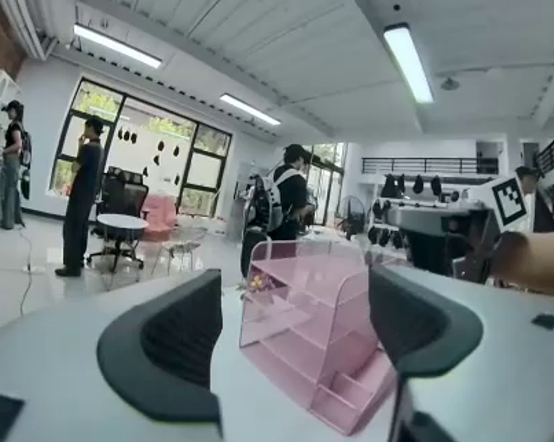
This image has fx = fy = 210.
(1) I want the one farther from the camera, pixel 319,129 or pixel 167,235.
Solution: pixel 319,129
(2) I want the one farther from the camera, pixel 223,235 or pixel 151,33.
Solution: pixel 223,235
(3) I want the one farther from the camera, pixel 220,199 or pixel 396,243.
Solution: pixel 220,199
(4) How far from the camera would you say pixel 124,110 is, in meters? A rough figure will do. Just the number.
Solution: 3.2
